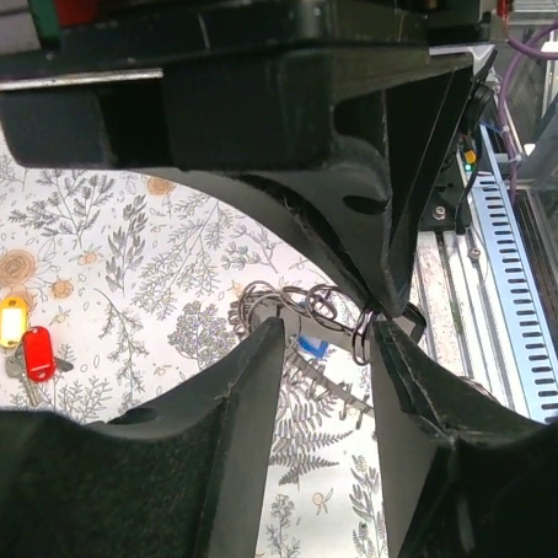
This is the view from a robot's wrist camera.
Q1. Would translating the gripper in the image's +x direction increase its horizontal distance from the yellow tag at pixel 11,311?
Options: Yes | No
A1. Yes

Q2. Does a forward move of 200 millimetres take the gripper's fingertips past the red tag at pixel 39,358?
Options: Yes | No
A2. Yes

Q3. Answer right or left: which side of the gripper is the red tag at pixel 39,358 on in the image?
Options: right | left
A3. left

